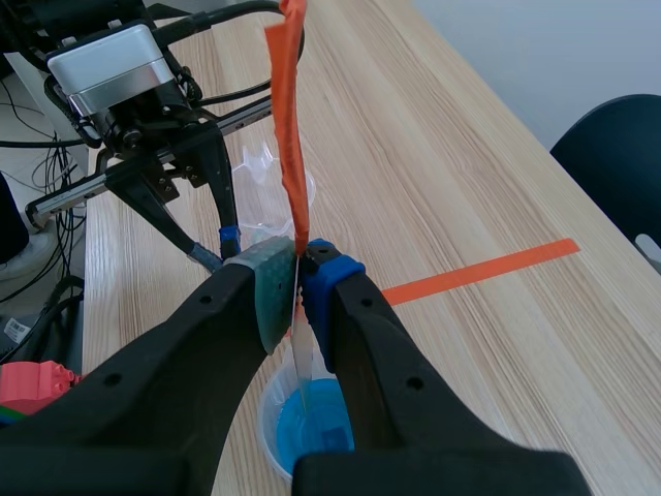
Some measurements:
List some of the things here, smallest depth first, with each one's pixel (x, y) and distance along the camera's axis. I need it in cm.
clear plastic container: [282, 441]; 33.0 cm
red toy block: [26, 388]; 33.1 cm
orange tape strip: [420, 288]; 42.3 cm
clear plastic container: [263, 211]; 48.2 cm
black chair: [614, 153]; 56.9 cm

